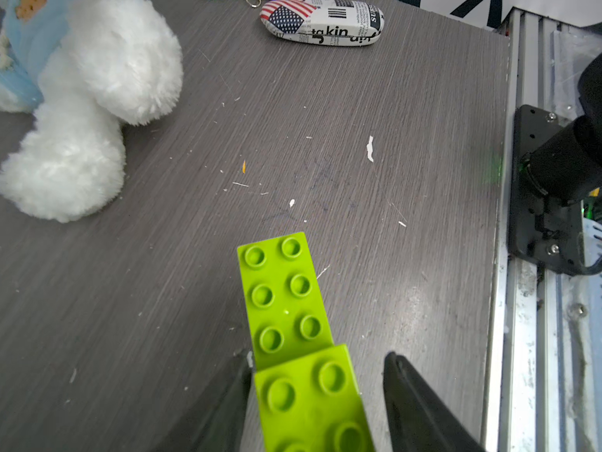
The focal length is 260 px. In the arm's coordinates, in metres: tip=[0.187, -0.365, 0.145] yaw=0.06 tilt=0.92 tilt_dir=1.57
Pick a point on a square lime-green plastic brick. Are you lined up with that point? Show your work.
Square lime-green plastic brick: pixel (313, 418)
Going straight down, the gripper lands at: (311, 372)
Error right in the picture ≈ -0.001 m
Error up in the picture ≈ -0.011 m
Picture right, in the arm's axes = (cos(yaw), sin(yaw)) = (cos(0.06), sin(0.06)) = (0.998, 0.060)
Picture up, in the arm's axes = (-sin(yaw), cos(yaw)) = (-0.060, 0.998)
Move = error right × picture right + error up × picture up = -0.001 × (0.998, 0.060) + (-0.011) × (-0.060, 0.998) = (0.000, -0.011) m
Goal = tip + move = (0.187, -0.365) + (0.000, -0.011) = (0.187, -0.376) m
Length of the move = √(0.000² + (-0.011)²) = 0.011 m
Lined up (within 0.02 m)? 0.011 < 0.02, so yes
